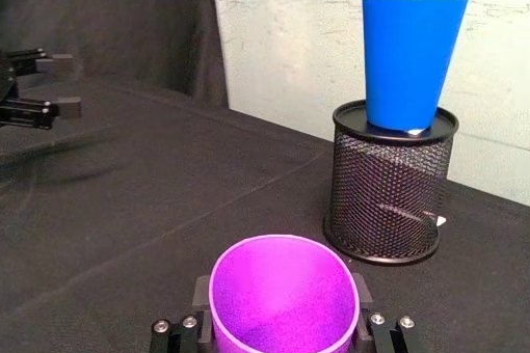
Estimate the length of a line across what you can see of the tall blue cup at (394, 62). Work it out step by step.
Actual size ≈ 5.0 cm
Edge pixels: (365, 62), (449, 62)
Apparent size = 449 − 365 = 84 px
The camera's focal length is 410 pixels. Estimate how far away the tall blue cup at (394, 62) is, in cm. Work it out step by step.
Depth = focal length × actual size / apparent size = 410 × 5.0 / 84 = 24.4 cm
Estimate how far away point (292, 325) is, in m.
0.17
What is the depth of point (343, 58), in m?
0.78
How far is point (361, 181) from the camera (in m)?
0.28
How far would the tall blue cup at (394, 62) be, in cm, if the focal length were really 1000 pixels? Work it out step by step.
Depth = focal length × actual size / apparent size = 1000 × 5.0 / 84 = 59.5 cm
